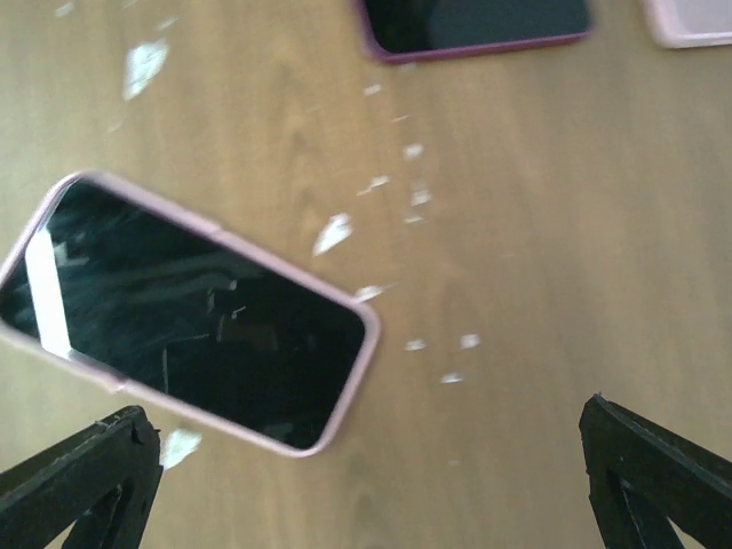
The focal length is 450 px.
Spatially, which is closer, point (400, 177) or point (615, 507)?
point (615, 507)

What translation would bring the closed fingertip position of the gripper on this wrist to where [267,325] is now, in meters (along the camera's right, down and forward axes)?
(-0.046, -0.011, 0.105)

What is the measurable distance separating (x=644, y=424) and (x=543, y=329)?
0.573 feet

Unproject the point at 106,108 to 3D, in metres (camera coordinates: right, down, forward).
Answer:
(-0.118, -0.076, 0.201)

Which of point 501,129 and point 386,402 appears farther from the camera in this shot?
point 501,129

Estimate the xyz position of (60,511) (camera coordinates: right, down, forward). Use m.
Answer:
(-0.046, 0.035, 0.066)

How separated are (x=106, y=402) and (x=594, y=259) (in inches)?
10.37

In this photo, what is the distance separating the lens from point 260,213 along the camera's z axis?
0.703ft

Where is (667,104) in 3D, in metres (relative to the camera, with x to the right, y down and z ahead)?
(0.195, -0.112, 0.288)

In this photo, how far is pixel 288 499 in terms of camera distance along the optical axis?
206 mm

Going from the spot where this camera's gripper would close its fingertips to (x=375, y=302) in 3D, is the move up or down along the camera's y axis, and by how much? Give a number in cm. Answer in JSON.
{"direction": "up", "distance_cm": 2.0}

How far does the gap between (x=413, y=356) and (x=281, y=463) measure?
0.266 ft

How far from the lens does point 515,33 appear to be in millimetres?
254

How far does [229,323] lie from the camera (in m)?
0.196

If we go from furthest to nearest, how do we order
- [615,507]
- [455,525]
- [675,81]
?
[675,81] > [455,525] > [615,507]

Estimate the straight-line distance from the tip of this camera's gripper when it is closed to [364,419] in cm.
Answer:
12.8

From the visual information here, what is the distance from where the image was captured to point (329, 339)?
20.8 cm

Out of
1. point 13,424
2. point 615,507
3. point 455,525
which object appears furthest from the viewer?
point 455,525

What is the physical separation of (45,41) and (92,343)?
0.446ft

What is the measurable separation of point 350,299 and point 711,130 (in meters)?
0.274

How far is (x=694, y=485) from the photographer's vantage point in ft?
0.208

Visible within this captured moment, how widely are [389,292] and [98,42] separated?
178mm

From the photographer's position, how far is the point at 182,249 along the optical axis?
0.632 feet

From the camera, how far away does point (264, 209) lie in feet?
0.706

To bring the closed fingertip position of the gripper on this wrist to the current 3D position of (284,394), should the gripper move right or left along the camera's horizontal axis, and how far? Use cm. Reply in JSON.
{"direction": "left", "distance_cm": 3.8}

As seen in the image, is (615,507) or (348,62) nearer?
(615,507)

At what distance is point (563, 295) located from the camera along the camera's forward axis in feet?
0.835
